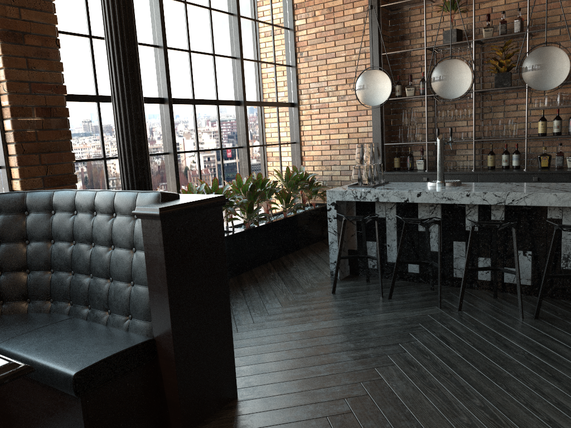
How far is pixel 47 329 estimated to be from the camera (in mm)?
2616

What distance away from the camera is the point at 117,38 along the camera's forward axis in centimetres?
309

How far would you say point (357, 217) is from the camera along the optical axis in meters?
4.28

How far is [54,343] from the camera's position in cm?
241

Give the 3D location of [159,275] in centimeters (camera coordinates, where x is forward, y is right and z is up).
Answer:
(235, -60, -29)

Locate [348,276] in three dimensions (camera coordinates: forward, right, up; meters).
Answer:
(5.00, 0.64, -0.63)

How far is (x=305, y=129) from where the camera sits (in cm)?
706

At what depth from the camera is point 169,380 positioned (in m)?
2.44

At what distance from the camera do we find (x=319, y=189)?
6.52 m

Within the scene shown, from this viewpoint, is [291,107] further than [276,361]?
Yes

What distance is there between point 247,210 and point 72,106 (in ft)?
6.86

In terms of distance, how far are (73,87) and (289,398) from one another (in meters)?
3.18

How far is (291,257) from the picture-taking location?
19.4ft

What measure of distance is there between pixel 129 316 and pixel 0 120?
2.12 meters

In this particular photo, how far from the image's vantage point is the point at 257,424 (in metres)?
2.51

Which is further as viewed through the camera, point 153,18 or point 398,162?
point 398,162

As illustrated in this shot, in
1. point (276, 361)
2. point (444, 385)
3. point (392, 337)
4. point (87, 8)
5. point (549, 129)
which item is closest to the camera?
point (444, 385)

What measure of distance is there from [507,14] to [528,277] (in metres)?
3.35

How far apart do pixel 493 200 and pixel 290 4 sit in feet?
14.2

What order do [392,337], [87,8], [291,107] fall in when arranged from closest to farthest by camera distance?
[392,337]
[87,8]
[291,107]

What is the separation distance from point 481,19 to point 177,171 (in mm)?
4032

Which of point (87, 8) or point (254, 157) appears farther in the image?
point (254, 157)

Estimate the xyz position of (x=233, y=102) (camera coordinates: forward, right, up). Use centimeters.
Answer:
(598, -62, 135)
